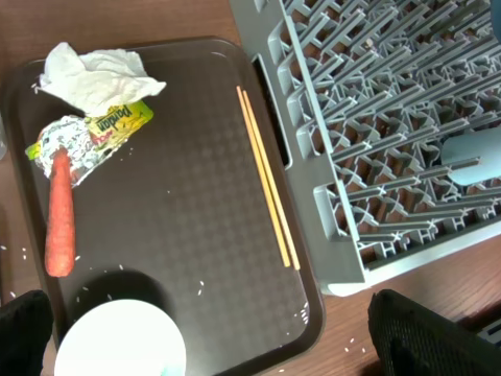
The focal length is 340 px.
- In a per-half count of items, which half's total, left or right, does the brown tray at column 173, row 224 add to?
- left
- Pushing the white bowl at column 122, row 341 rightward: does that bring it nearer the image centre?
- yes
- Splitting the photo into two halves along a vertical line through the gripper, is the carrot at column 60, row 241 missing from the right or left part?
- right
